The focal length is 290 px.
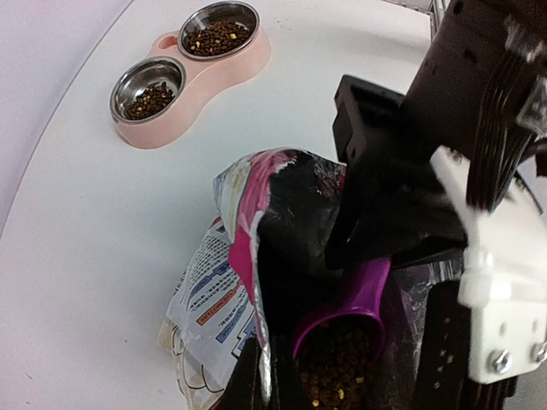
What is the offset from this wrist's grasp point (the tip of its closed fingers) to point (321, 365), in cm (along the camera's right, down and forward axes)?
(3.7, 5.5, 7.3)

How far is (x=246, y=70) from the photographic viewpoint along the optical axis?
0.44 meters

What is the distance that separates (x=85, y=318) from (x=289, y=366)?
43.0cm

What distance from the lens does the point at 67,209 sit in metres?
0.42

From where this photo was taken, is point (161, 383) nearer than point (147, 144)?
Yes

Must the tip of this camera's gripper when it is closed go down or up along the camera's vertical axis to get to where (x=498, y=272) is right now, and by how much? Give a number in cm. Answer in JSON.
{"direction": "up", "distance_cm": 3.5}

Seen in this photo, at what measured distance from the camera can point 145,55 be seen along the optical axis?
0.50 metres

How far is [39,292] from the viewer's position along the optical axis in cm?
38.2

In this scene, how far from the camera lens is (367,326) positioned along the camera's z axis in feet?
0.55

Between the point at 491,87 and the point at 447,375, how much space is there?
3.46 inches

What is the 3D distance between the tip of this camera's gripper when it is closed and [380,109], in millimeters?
100

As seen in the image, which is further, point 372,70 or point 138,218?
point 372,70

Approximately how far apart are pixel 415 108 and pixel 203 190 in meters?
0.34

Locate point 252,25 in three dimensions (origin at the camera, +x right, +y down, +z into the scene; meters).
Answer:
(-0.022, -0.293, 0.426)

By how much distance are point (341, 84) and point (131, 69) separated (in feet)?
1.40

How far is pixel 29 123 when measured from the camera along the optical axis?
44.9cm

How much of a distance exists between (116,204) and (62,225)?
0.12 metres

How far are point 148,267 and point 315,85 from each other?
37.4 centimetres

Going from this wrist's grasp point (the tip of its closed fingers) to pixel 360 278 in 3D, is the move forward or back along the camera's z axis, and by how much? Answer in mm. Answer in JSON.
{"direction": "forward", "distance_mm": 59}

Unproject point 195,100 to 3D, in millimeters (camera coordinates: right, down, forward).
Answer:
(-108, -153, 420)

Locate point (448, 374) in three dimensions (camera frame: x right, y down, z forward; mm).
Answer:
(52, 50, 61)

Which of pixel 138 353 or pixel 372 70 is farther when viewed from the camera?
pixel 372 70

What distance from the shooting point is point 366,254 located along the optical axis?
0.14m

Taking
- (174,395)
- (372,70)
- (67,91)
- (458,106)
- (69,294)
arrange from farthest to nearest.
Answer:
(67,91) → (372,70) → (69,294) → (174,395) → (458,106)

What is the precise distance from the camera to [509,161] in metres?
0.06

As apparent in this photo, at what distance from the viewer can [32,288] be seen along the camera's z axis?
1.264 ft

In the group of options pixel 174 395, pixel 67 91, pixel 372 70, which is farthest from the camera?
pixel 67 91
